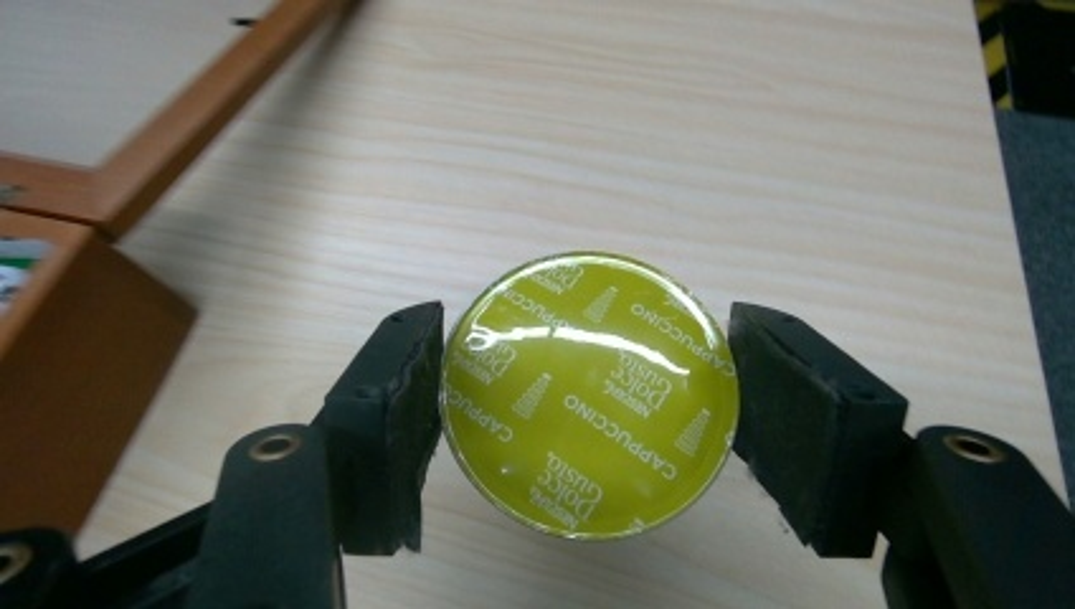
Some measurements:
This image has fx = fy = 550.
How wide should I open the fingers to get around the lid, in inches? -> 1.8 inches
